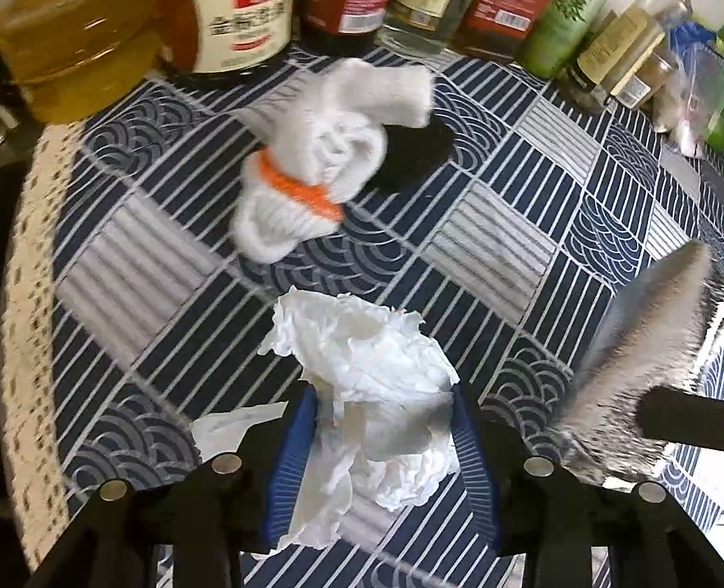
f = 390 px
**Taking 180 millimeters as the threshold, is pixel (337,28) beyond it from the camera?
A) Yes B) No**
A

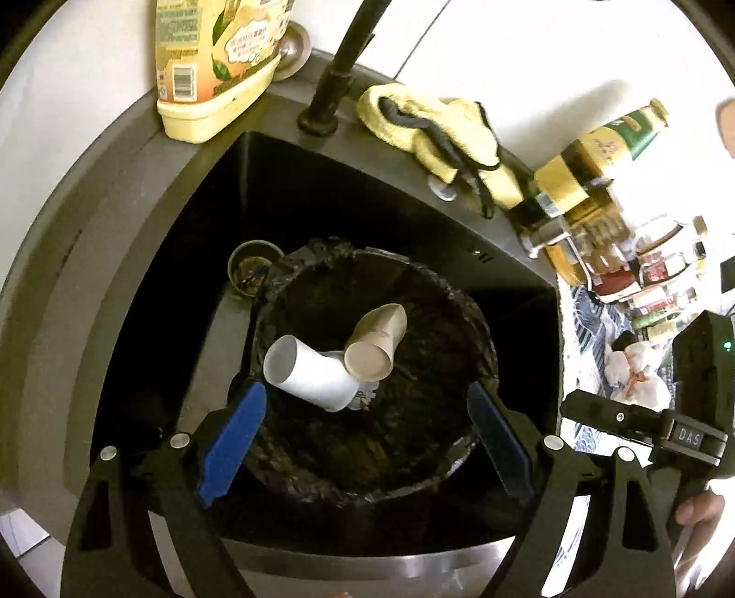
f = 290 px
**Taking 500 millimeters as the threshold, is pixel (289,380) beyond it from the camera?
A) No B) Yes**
A

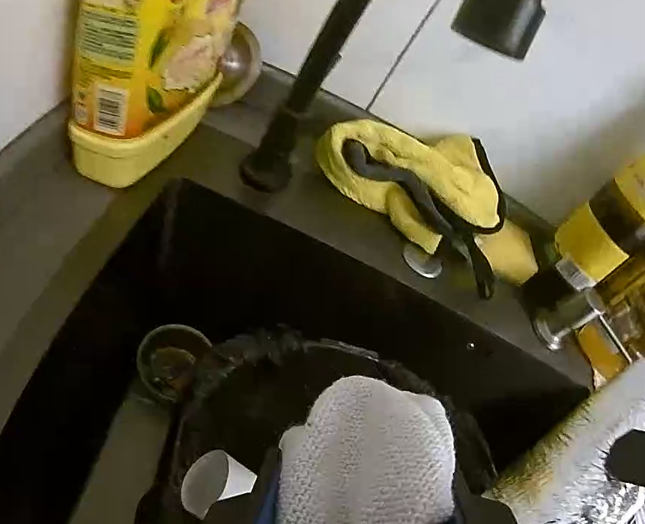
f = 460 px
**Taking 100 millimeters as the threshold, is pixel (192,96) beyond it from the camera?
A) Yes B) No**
A

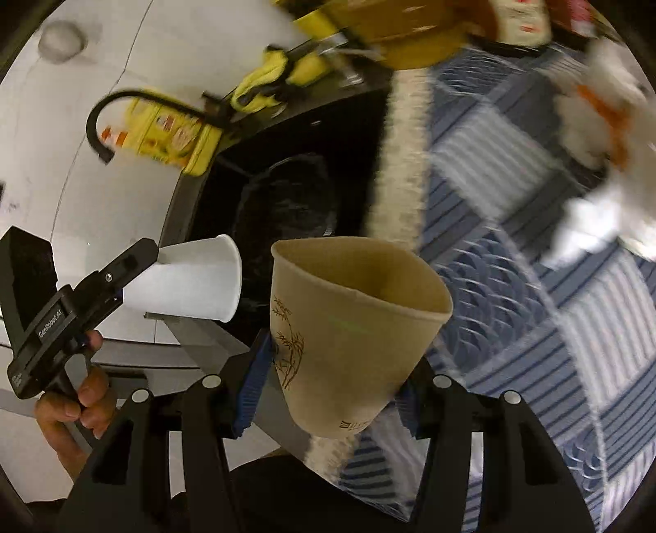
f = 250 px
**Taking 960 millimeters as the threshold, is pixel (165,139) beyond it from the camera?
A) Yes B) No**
B

